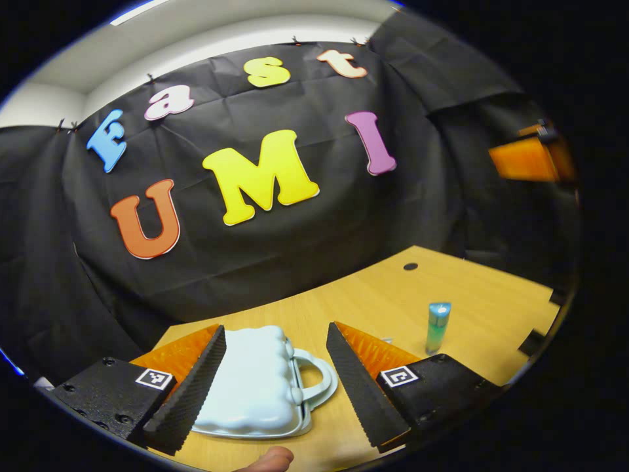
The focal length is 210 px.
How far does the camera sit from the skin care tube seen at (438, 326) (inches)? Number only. 10.4
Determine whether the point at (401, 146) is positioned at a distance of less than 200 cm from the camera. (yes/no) Yes.
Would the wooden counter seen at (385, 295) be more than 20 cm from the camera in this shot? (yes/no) Yes.
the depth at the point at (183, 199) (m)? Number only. 0.601
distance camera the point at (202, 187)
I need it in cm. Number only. 61.1
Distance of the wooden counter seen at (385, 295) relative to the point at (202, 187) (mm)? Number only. 692
